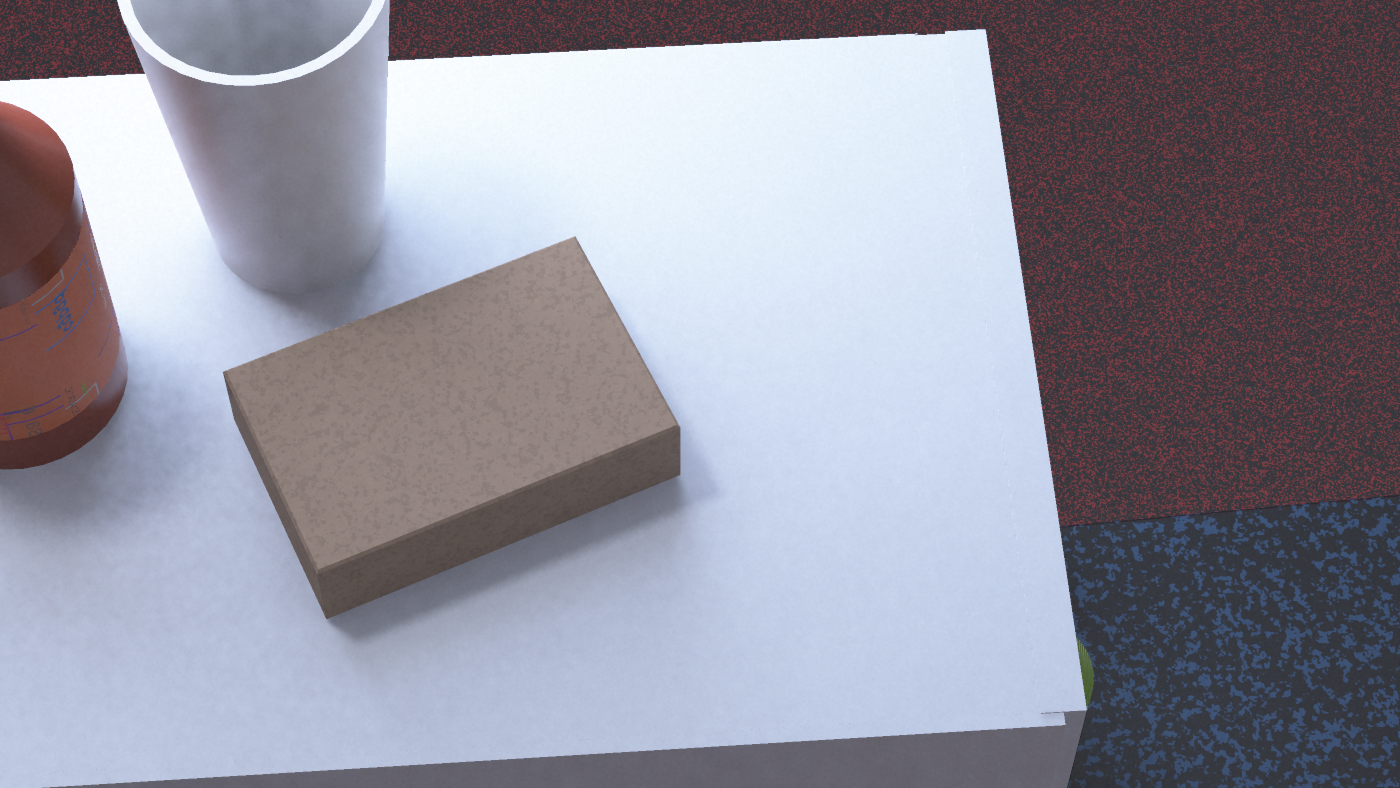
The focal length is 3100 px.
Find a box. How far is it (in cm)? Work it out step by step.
Position in the image: (453, 425)
Edge pixels: (270, 497), (636, 347)
Apparent span = √((636 − 270)² + (497 − 347)²) = 396 px
Actual span ≈ 10.2 cm
Distance from the camera = focal length × actual span / apparent span = 3100 × 10.2 / 396 = 79.8 cm
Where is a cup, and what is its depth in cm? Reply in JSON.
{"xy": [276, 133], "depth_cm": 77.1}
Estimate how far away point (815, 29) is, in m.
2.645
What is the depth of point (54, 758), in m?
0.774
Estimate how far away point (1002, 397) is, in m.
0.830
